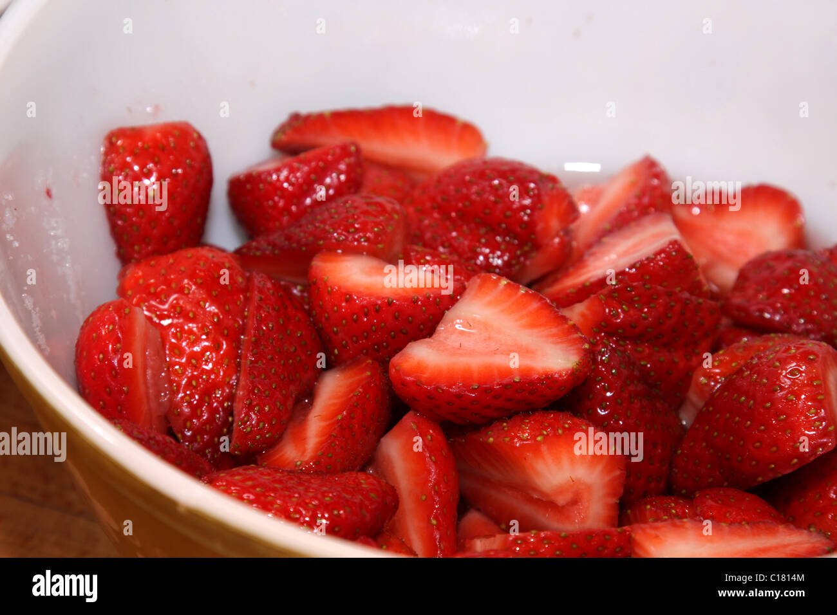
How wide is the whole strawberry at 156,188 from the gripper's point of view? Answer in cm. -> 2.4
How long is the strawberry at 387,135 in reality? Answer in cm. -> 4.4
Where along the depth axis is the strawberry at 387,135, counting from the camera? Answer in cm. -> 27.6
